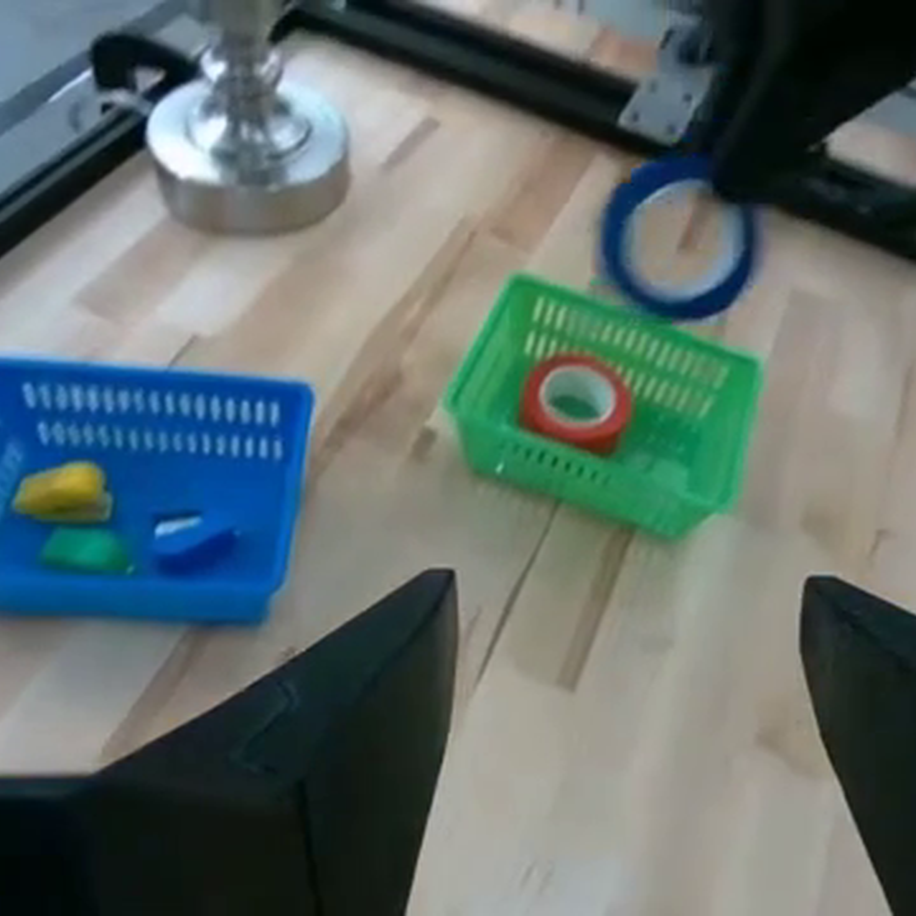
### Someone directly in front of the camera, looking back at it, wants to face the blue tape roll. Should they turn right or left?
left

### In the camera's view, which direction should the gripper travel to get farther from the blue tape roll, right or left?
left

